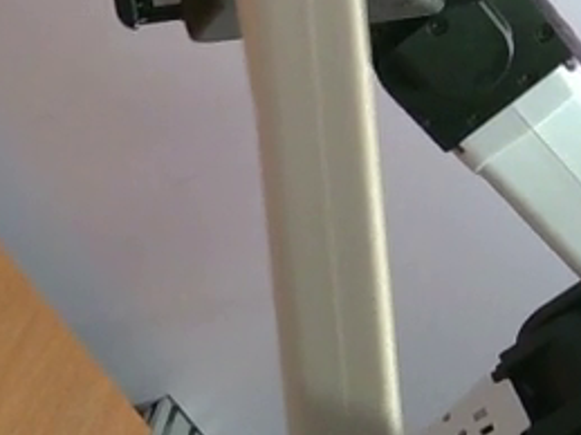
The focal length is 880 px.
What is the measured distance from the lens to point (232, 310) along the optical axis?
83.9 centimetres

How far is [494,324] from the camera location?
0.828 m

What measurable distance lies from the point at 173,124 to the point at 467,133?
1.560 feet

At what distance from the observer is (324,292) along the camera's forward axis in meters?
0.093

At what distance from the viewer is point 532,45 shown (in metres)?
0.315

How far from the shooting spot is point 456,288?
2.679 ft

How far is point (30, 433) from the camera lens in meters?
0.657

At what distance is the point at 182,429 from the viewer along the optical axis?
86.4 centimetres

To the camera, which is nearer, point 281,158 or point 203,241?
point 281,158

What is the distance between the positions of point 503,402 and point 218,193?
38.5 centimetres

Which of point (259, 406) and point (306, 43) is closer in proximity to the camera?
point (306, 43)

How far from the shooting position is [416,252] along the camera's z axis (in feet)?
2.641

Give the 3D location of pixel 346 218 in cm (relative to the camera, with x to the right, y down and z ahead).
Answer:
(0.6, 0.0, 9.2)

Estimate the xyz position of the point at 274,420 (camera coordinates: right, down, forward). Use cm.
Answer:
(-1.7, 20.2, 88.6)

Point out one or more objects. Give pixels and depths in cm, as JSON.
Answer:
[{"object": "phone", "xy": [317, 108], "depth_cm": 9.0}]

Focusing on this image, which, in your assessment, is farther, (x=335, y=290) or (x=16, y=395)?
(x=16, y=395)

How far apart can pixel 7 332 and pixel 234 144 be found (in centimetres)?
25.3
